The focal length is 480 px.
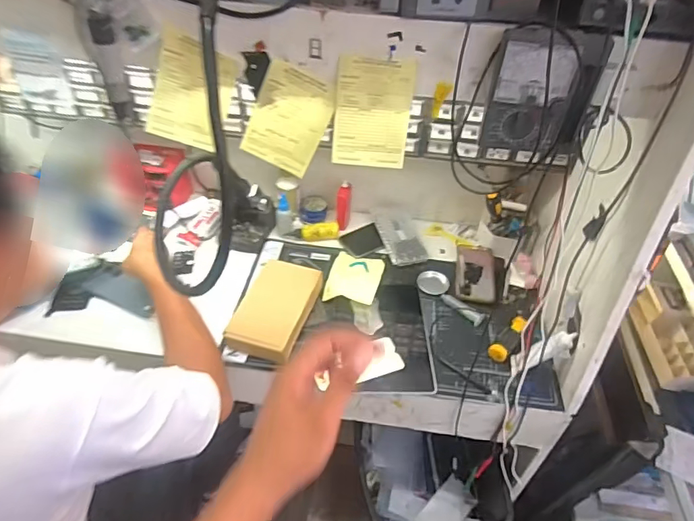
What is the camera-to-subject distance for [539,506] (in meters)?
1.117

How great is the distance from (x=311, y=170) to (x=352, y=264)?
0.260 metres

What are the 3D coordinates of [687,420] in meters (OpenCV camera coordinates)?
(0.724, 0.339, 1.010)

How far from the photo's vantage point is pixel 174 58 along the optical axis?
0.660 metres

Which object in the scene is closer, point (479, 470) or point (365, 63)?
point (365, 63)

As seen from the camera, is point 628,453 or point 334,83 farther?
point 628,453

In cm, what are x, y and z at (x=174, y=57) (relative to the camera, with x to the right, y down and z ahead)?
(-24.0, -28.2, 65.9)

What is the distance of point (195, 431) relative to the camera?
679 mm

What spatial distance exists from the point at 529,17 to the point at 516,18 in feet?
0.050

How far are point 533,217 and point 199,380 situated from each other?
2.497ft

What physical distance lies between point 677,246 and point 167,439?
40.63 inches

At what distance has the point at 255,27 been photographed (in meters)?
0.621

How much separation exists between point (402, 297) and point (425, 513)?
0.504m

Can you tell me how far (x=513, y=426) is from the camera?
0.811 meters

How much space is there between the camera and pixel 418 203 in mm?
1148

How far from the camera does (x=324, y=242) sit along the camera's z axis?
1042mm

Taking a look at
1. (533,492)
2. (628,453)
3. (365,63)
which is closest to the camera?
(365,63)

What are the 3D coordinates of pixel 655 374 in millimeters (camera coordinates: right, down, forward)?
(691, 254, 1064)

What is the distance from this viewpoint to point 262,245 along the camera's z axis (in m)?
1.045

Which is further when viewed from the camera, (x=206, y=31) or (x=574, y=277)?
(x=574, y=277)

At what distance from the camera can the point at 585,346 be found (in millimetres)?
753

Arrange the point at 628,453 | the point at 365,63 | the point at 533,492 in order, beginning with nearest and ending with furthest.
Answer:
the point at 365,63
the point at 628,453
the point at 533,492

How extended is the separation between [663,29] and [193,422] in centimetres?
78.6
